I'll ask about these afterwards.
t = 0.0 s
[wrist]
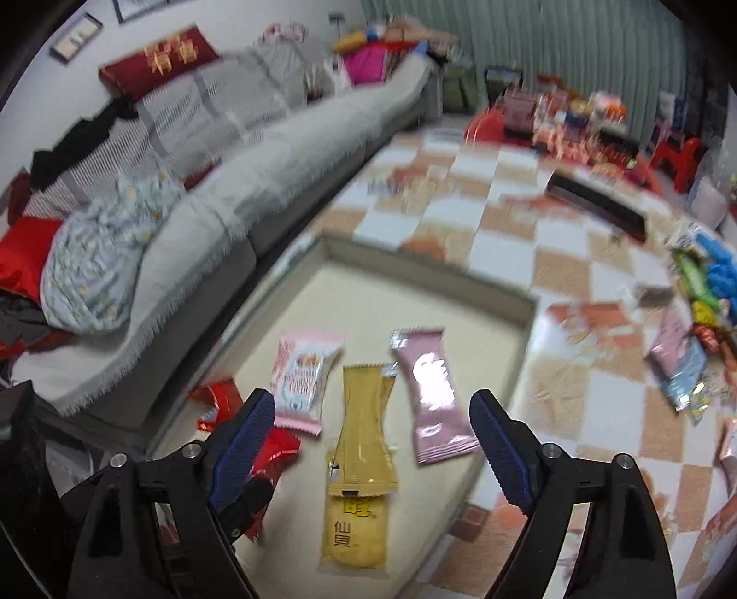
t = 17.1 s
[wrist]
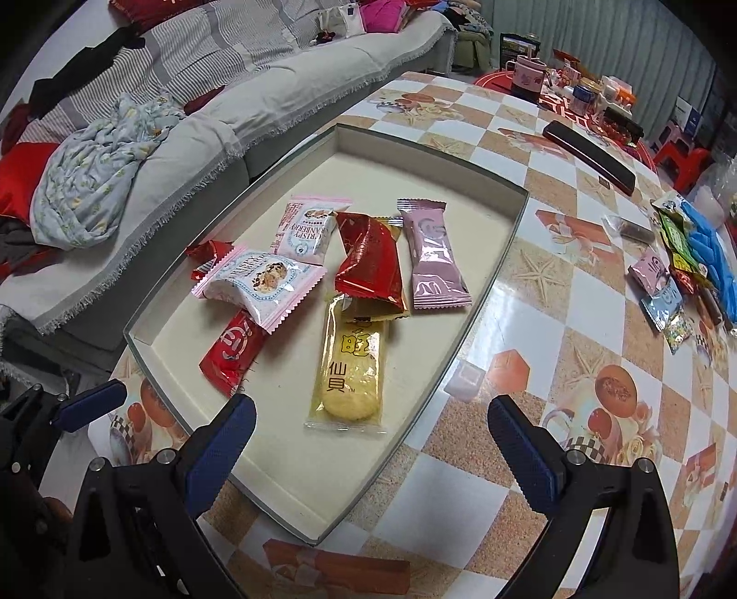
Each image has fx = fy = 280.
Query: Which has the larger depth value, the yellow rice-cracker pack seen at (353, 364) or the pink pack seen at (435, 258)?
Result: the pink pack
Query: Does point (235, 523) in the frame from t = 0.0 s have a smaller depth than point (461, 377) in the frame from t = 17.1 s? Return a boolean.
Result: true
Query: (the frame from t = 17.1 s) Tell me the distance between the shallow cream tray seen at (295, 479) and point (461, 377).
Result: roughly 0.122 m
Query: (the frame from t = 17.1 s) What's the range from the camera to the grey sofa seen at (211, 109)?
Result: roughly 0.648 m
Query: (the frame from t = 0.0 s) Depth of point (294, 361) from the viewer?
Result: roughly 0.203 m
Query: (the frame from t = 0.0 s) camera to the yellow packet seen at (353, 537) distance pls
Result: roughly 0.131 m
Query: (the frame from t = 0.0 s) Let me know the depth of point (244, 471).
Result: roughly 0.078 m
